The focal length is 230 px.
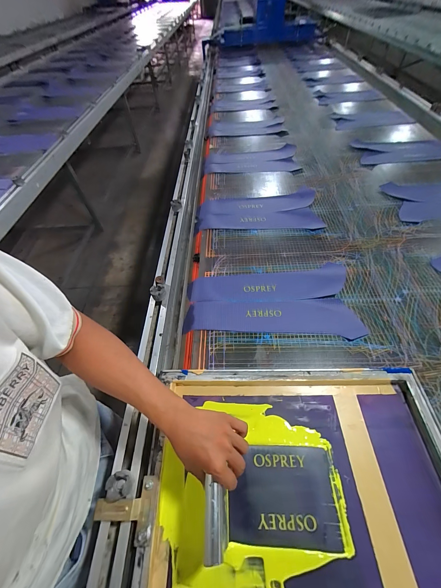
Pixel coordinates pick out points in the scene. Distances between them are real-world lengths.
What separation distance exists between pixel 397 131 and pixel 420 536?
1.686 metres

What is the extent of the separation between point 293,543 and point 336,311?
45.9 cm

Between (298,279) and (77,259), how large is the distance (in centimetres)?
200.5

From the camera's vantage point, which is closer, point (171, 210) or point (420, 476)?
point (420, 476)

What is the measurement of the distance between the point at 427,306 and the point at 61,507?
0.868 m

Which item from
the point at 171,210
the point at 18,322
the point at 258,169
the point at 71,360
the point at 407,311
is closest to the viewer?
the point at 18,322

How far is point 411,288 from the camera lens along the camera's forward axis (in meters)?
0.633

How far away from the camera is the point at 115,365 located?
34.2 centimetres

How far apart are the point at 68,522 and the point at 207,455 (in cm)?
28.2

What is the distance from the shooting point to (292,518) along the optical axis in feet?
1.256

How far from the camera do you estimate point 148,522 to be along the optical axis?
1.214ft

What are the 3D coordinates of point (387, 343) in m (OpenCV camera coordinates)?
(0.394, 0.117, 0.546)

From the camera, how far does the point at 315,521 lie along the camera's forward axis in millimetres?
379

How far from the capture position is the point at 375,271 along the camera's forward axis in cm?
67.4

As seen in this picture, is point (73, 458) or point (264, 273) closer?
point (73, 458)

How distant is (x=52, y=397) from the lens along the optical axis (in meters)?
0.306

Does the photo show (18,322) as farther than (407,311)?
No

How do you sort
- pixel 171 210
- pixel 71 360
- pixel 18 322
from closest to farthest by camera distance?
pixel 18 322 < pixel 71 360 < pixel 171 210

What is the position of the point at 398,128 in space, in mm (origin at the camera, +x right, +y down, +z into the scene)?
(974, -907, 1269)

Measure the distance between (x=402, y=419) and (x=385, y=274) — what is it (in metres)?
0.385

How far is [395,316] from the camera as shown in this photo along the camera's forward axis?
0.588 m

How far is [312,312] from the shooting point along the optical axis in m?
0.604

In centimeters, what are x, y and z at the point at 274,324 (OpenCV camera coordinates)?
(13.8, 7.7, 59.3)
